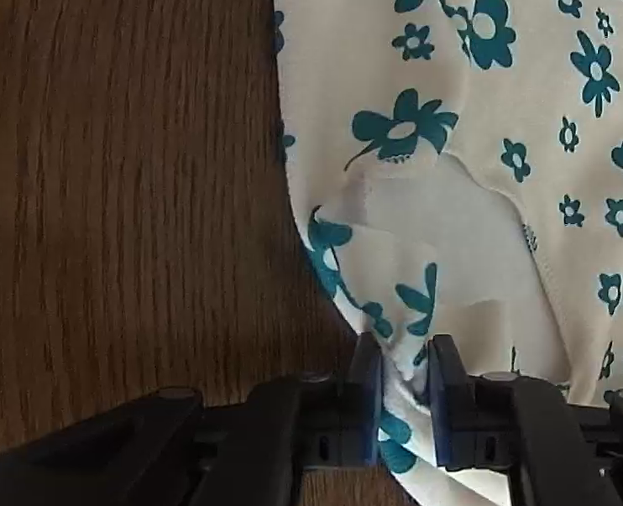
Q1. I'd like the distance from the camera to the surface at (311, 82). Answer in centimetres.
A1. 16.5 centimeters

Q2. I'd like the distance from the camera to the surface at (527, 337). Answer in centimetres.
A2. 20.2 centimeters

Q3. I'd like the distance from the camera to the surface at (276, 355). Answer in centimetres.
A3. 16.6 centimeters

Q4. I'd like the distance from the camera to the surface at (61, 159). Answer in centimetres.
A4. 14.2 centimeters

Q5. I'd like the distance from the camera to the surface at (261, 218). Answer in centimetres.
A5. 16.5 centimeters

